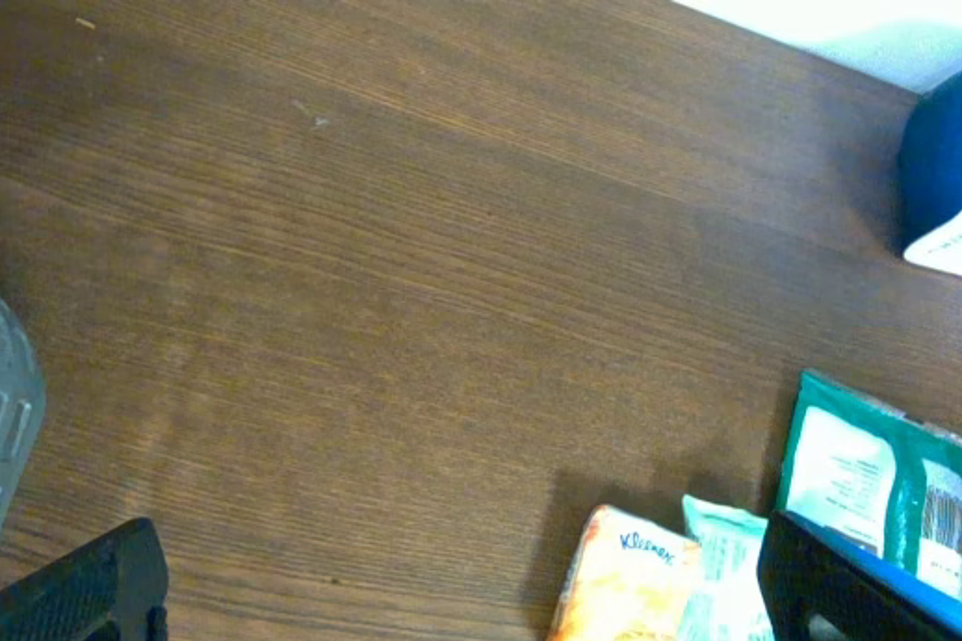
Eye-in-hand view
Gripper's leading side when heading for the light green packet at (886, 480), camera view: right or left?
right
In the camera view, is neither 'the gripper is left of the barcode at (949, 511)' nor 'the barcode is right of the gripper' false?
yes
If a perception system reported the light green packet at (886, 480)'s side relative to the gripper in the camera view without error, which side would it report, left or right?
right
Hand placement for shoving the barcode toward the gripper: right or left side of it, from the camera's view?
right
